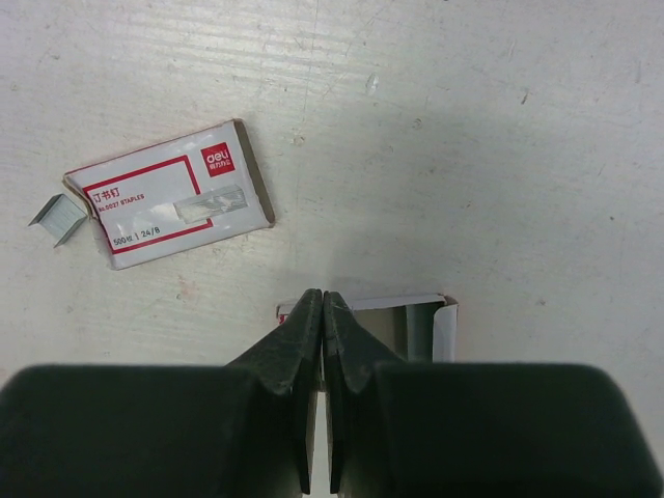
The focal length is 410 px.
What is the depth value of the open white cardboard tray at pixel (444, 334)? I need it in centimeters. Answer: ~17 cm
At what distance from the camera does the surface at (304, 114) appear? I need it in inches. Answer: ~6 in
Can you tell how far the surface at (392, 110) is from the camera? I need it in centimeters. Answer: ~15 cm
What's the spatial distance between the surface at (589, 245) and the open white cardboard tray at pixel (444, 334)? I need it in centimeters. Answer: ~7 cm
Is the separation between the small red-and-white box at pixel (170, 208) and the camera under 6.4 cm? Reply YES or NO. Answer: NO
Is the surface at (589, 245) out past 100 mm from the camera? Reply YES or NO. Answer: YES
